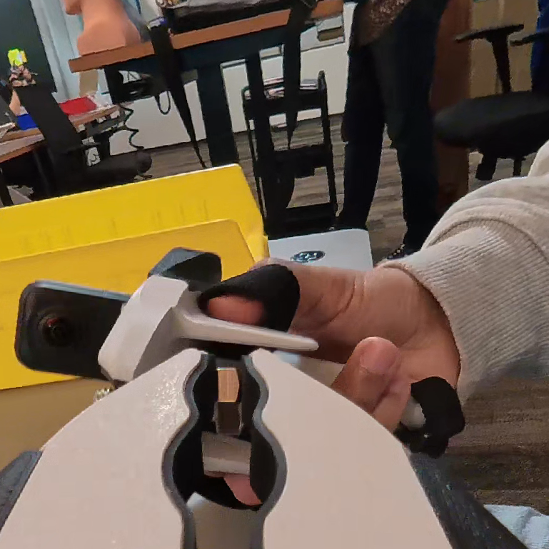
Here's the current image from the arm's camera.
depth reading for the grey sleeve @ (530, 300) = 30.2 cm.
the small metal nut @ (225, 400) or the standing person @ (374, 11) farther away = The standing person.
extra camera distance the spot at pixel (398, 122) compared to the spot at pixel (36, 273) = 184.5 cm.
